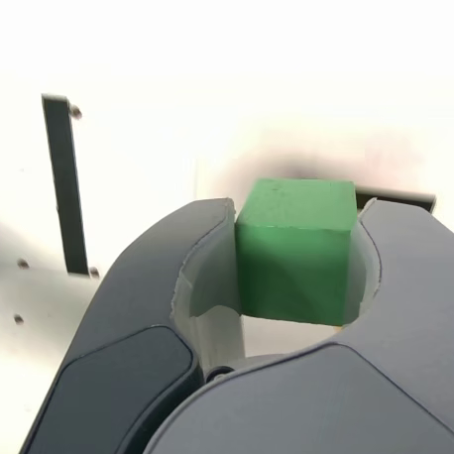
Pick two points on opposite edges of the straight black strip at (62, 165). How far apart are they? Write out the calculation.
Physical size: about 14.7 cm
Endpoints: (54, 96), (76, 273)
Size in pixels = sqrt((76 - 54)^2 + (273 - 96)^2) = 178 px
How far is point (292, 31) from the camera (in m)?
0.238
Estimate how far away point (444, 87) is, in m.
0.246
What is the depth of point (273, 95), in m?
0.257
